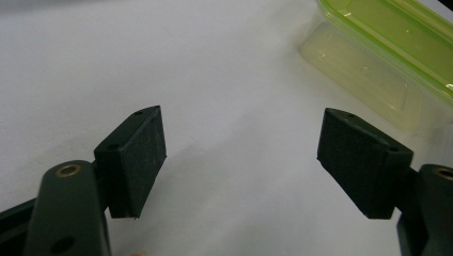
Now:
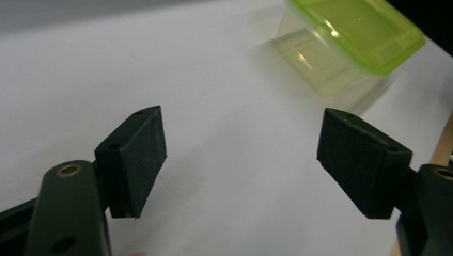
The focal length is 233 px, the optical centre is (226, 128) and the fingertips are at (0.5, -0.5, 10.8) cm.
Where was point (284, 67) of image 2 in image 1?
[311, 70]
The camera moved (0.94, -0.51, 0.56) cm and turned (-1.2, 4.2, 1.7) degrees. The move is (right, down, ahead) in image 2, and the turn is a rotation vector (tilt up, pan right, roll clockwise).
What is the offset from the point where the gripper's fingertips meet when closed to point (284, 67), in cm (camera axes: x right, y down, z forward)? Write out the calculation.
In image 1: (311, 70)
Lens distortion: small
Corrected for the turn = (311, 70) rotated by (1.2, -4.2, -1.7) degrees = (291, 64)
Parallax in x = 291 − 284 = 7 px, too small to triangulate
Depth by eye ≈ 22.3 cm
Right of the camera = (x − centre x) × depth / focal length = (284 − 226) × 22.3 / 233 = 5.6 cm
Down from the camera = (y − centre y) × depth / focal length = (67 − 128) × 22.3 / 233 = -5.8 cm
From the fingertips = (right, down, depth) − fingertips = (5.6, -5.8, 22.3) − (0.5, -0.5, 10.8) = (5.1, -5.3, 11.5) cm
Between the fingers? no
